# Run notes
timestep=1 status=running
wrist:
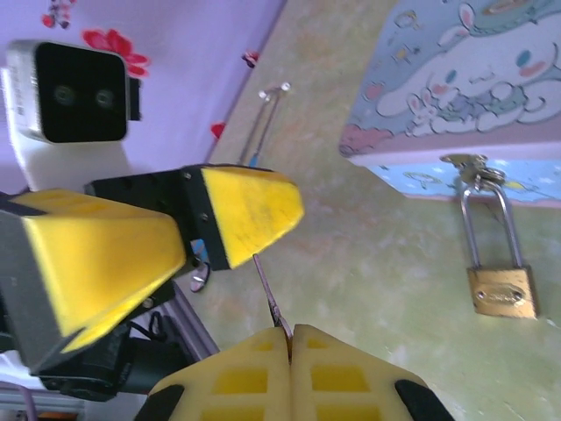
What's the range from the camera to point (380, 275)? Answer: 259 mm
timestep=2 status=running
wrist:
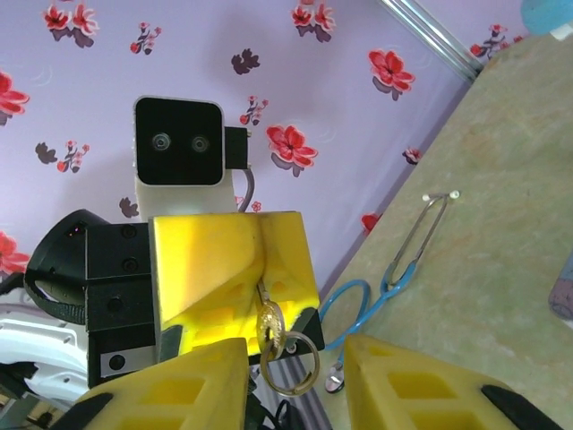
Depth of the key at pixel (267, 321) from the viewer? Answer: 101 mm
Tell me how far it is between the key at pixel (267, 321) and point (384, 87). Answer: 756 mm
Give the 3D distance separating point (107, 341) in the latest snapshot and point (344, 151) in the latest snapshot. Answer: 665 mm
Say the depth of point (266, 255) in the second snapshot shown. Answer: 90 mm
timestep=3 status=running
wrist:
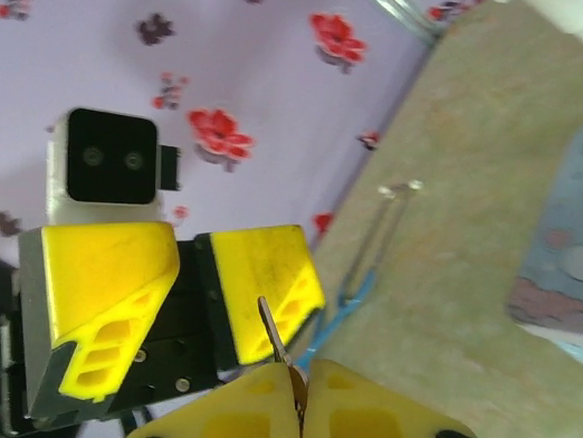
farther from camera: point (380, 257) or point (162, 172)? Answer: point (380, 257)
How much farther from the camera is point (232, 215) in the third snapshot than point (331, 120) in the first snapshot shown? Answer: 343 mm
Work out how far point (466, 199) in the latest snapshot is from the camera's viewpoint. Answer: 439 mm
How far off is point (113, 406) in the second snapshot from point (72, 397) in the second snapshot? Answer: 416 mm
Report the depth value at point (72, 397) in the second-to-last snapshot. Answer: 380 mm
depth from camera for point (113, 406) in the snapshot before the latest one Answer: 60 mm
